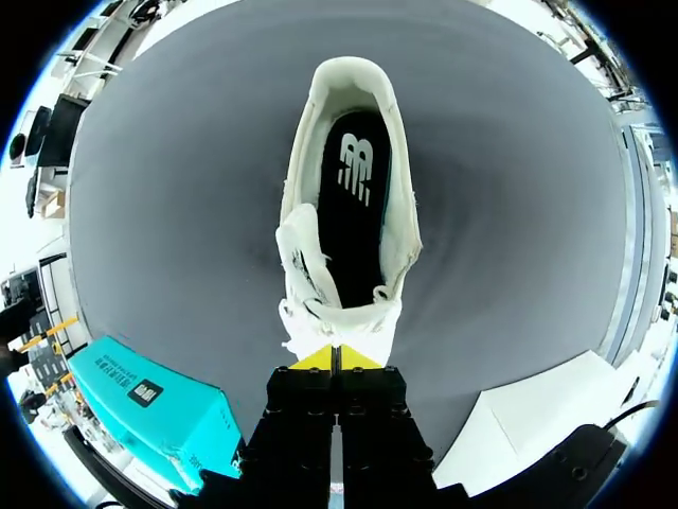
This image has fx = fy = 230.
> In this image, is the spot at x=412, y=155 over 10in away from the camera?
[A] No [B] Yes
[A]
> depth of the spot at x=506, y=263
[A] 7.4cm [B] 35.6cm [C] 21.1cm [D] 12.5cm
[C]
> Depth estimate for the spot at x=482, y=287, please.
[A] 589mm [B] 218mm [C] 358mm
[B]
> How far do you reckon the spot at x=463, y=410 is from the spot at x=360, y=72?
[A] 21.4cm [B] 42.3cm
[B]
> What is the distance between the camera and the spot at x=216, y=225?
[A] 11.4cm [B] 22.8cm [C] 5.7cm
[B]
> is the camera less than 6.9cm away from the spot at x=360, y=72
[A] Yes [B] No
[B]
